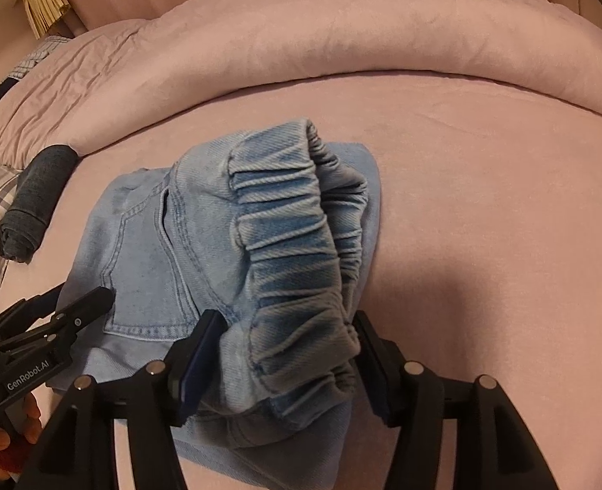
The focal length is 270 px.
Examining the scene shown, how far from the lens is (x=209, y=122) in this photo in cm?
24.6

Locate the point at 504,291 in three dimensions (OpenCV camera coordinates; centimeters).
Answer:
(10.3, 2.3, 10.3)

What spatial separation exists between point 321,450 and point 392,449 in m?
0.034

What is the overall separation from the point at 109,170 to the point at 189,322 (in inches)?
11.63

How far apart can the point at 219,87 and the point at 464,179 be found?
9.90 inches

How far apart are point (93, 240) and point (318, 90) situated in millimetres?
237

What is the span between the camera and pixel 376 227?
5.26 inches

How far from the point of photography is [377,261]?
0.131 meters

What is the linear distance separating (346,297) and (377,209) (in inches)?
2.40

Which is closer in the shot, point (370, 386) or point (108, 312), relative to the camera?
point (370, 386)

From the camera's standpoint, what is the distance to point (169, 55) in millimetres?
227

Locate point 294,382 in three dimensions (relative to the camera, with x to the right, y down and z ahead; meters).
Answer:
(-0.002, 0.043, 0.076)

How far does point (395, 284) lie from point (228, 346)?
0.082m

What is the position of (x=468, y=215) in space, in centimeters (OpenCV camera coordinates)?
(9.4, -1.7, 12.8)

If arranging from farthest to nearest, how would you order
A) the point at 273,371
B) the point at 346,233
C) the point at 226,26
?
the point at 226,26 → the point at 346,233 → the point at 273,371

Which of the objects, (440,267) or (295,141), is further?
(440,267)

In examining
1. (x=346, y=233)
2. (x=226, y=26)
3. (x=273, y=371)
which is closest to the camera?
(x=273, y=371)

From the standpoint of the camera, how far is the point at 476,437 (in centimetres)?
4.4

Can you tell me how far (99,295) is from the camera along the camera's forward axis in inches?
5.47

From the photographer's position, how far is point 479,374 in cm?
9.1

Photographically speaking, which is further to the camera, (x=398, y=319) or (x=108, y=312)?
(x=108, y=312)

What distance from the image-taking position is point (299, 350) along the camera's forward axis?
77 millimetres

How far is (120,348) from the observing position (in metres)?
0.130
